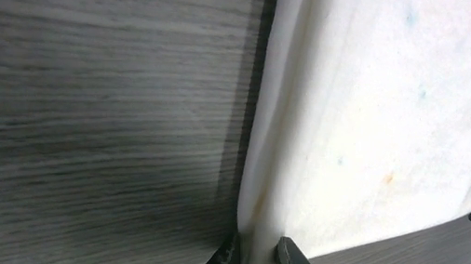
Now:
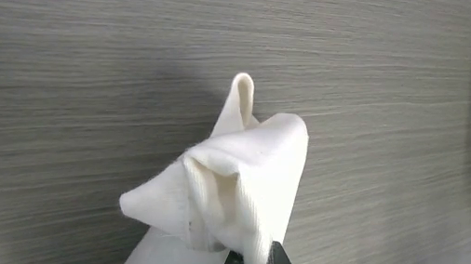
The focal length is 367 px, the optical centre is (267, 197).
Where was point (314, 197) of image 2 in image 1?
out of view
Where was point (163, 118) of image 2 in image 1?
out of view
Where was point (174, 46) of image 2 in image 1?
out of view
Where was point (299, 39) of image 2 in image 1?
out of view
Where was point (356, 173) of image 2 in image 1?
out of view
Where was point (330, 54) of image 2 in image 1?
out of view
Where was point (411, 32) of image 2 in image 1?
out of view
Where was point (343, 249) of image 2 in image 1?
out of view
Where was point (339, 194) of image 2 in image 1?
out of view
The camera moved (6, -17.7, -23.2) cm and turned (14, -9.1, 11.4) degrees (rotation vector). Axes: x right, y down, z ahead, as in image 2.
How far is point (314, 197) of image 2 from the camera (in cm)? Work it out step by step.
Match in image 1: out of view, so can't triangulate
Depth ≈ 39.4 cm
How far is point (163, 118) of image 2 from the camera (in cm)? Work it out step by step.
Match in image 1: out of view, so can't triangulate
Depth ≈ 29.5 cm
